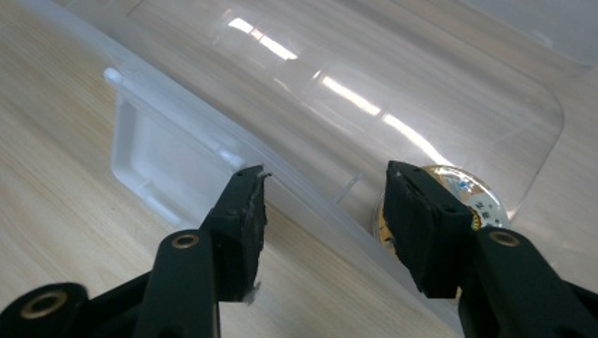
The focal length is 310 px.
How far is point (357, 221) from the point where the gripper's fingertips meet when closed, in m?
0.087

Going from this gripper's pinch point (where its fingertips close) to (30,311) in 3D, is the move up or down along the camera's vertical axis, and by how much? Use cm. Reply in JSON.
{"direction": "down", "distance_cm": 1.7}

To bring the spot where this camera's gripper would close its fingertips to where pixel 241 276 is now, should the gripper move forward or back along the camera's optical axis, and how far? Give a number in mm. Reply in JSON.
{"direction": "back", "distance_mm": 39}

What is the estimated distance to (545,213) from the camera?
0.622 ft

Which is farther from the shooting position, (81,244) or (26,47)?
(26,47)

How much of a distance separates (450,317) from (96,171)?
23.9 cm

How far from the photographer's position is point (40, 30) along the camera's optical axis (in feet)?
0.766

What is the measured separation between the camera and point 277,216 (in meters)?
0.193

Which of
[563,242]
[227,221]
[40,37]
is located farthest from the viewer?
[40,37]

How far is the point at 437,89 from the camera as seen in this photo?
21.3 centimetres

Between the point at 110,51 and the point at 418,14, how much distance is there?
0.757ft

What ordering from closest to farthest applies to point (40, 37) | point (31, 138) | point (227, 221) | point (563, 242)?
1. point (227, 221)
2. point (563, 242)
3. point (31, 138)
4. point (40, 37)

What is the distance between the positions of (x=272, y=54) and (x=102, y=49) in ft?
0.419

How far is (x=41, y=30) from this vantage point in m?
0.233

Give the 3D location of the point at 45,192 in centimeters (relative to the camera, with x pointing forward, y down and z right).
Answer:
(20.0, 1.6, -16.6)

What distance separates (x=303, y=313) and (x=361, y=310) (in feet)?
0.111

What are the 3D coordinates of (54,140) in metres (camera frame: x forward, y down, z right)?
(0.210, -0.020, -0.168)

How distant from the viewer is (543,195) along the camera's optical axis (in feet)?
0.633

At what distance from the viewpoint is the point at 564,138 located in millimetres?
202

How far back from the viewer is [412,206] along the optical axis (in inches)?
3.28

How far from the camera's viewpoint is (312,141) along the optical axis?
0.205 meters

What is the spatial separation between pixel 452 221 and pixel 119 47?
0.251 m

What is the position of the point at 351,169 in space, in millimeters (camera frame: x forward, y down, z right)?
(200, 1, 35)

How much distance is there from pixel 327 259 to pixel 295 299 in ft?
0.098

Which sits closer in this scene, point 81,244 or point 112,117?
point 81,244

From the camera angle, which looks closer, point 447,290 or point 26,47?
point 447,290

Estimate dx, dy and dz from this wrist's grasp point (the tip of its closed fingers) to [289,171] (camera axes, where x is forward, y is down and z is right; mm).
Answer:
(86, -5, -14)
